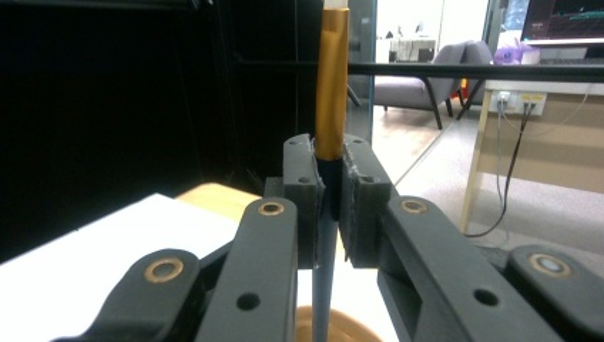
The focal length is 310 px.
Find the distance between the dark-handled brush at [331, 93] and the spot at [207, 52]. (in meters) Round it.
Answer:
1.36
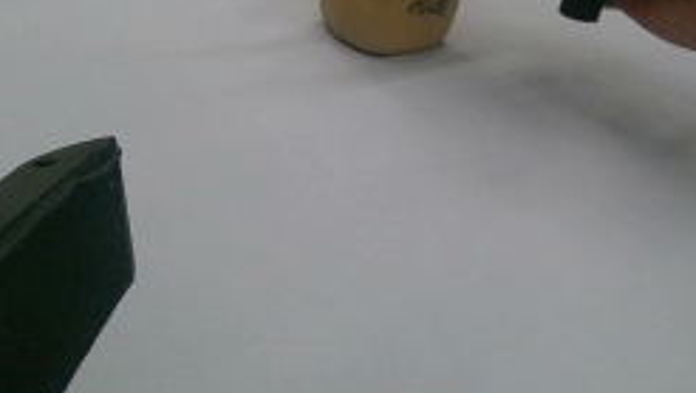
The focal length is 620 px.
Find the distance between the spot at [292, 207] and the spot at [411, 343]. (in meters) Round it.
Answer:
0.07
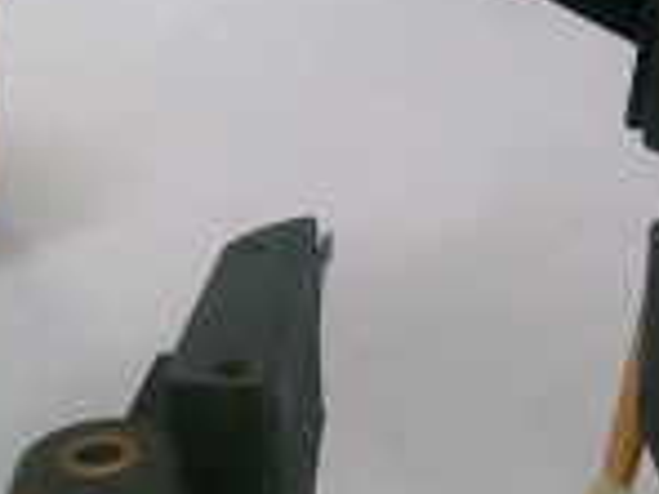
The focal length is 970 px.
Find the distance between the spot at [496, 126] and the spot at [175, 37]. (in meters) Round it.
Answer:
0.14
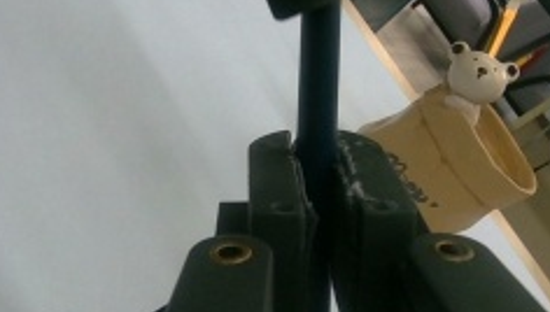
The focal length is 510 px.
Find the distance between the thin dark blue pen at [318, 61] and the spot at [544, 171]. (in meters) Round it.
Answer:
1.57
